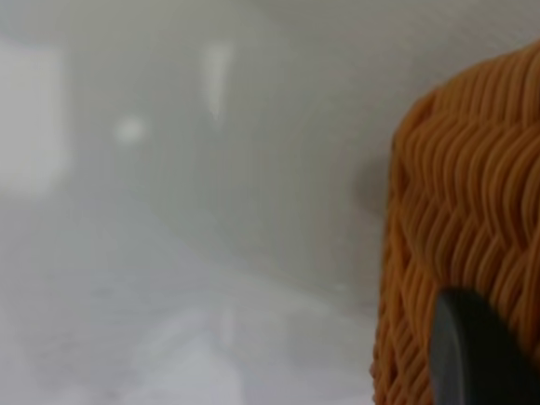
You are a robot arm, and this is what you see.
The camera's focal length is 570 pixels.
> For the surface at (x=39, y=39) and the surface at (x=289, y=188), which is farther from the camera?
surface at (x=289, y=188)
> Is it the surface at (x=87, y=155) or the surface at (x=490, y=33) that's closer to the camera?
surface at (x=87, y=155)
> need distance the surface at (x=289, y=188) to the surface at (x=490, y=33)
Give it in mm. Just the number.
110
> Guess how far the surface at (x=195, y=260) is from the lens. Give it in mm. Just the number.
224
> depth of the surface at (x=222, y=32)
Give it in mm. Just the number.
210
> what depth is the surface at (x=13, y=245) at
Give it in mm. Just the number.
203
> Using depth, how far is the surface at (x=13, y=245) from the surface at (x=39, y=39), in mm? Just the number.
71
